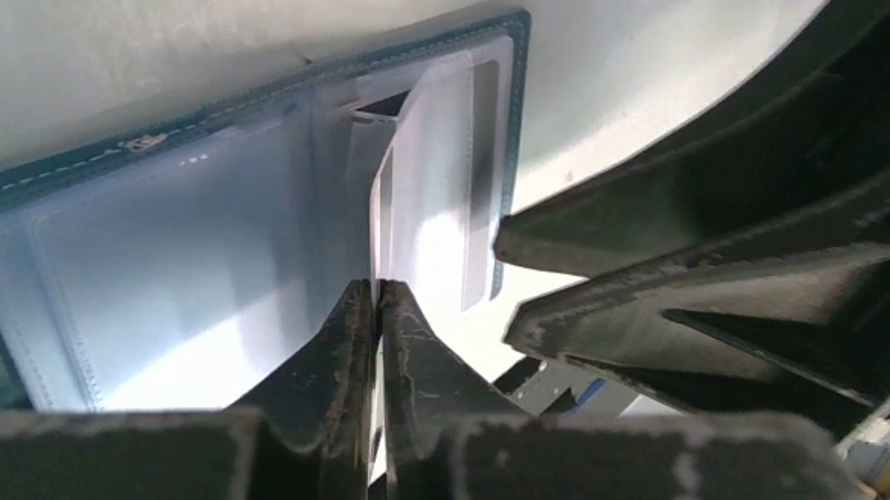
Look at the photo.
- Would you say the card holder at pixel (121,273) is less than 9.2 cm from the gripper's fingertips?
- Yes
